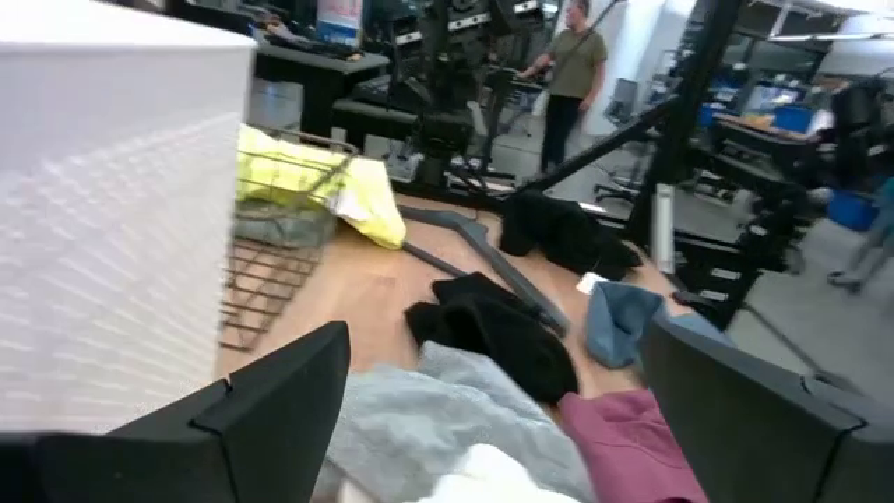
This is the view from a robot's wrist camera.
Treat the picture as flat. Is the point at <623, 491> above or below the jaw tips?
Below
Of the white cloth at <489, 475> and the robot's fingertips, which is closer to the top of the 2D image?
The robot's fingertips
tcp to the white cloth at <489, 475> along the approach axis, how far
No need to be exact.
Around 9 cm
